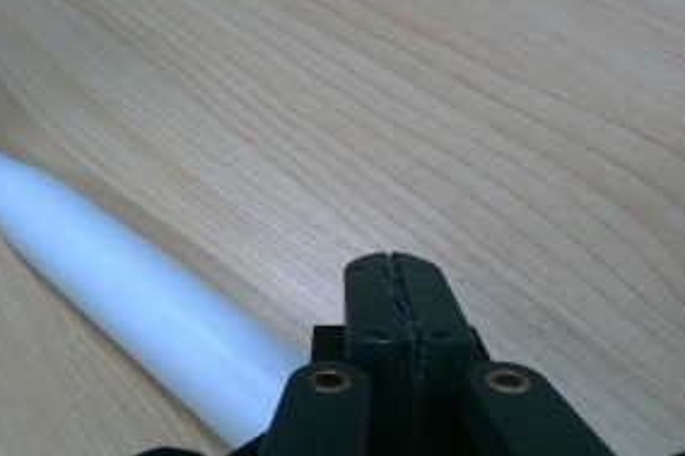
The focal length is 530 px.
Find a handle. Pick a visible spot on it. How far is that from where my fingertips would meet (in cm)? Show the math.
Where the fingertips would meet: at (385, 293), depth ≈ 11.2 cm
Handle: at (109, 288), depth ≈ 13.6 cm
Forward = object depth - fingertip depth = 13.6 - 11.2 = 2.4 cm
Right of the fingertips ≈ -7.0 cm
Down from the fingertips ≈ 0.0 cm
Total distance = sqrt(forward^2 + right^2 + down^2) = sqrt(2.4^2 + (-7.0)^2 + 0.0^2) = 7.4 cm
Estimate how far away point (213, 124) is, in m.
0.185
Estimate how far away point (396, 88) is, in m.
0.181
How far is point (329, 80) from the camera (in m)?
0.187
